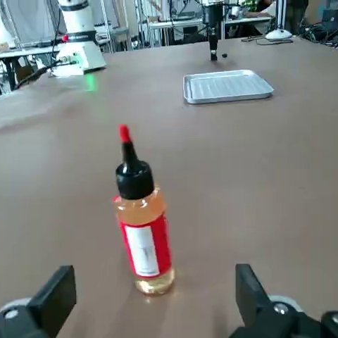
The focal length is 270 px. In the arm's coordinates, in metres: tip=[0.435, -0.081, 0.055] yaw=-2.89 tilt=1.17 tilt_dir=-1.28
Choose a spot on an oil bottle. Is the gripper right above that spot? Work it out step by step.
Oil bottle: at (141, 226)
Spot straight below the gripper: (168, 324)
Gap right in the image ~ -0.010 m
Gap up in the image ~ 0.022 m
Image right, in the arm's axes = (cos(yaw), sin(yaw)) = (cos(-2.89), sin(-2.89)) = (-0.969, -0.249)
Image up, in the arm's axes = (-sin(yaw), cos(yaw)) = (0.249, -0.969)
Move = gap right * image right + gap up * image up = -0.010 * (-0.969, -0.249) + 0.022 * (0.249, -0.969) = (0.015, -0.019) m
Goal = tip + move = (0.435, -0.081) + (0.015, -0.019) = (0.450, -0.100) m
Distance to move = sqrt(0.015**2 + (-0.019)**2) = 0.024 m
Lined up (within 0.02 m)? 0.024 >= 0.02, so no
